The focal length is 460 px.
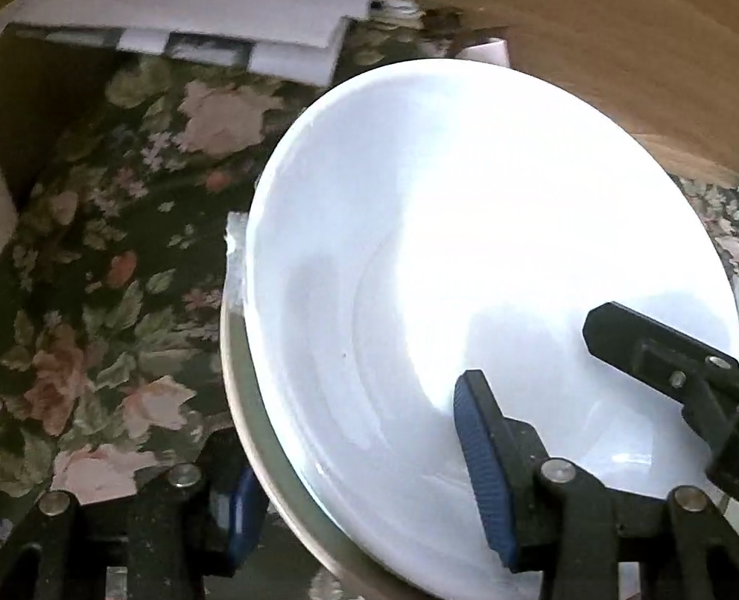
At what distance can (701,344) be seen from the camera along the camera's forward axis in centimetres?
10.6

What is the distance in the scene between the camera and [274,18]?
182 millimetres

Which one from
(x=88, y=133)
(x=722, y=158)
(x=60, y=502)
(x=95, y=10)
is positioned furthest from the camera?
(x=722, y=158)

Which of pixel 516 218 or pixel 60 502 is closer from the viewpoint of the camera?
pixel 60 502

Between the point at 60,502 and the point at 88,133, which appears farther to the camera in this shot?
the point at 88,133

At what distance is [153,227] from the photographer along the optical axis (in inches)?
10.16

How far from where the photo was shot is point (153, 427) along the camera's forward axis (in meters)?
0.190

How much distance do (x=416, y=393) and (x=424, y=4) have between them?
34.7 centimetres

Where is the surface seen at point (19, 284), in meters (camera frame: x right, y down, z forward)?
(-0.169, -0.004, 0.174)

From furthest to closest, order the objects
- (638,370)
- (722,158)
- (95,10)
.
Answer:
(722,158) > (95,10) > (638,370)

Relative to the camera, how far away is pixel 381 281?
12.9 centimetres

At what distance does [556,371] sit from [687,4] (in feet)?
1.372

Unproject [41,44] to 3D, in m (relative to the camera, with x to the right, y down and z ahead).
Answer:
(-0.220, -0.165, 0.209)

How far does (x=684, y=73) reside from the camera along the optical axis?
0.352 meters

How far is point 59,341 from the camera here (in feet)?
0.671

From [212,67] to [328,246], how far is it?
179mm

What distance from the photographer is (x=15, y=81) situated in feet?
0.656

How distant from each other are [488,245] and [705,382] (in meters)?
0.081

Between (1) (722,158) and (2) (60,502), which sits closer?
(2) (60,502)

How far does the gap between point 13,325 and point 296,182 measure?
0.560 ft

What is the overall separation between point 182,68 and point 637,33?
40.0 cm

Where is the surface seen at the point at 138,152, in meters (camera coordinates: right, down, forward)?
(-0.148, -0.092, 0.255)

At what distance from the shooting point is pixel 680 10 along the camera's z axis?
11.66 inches
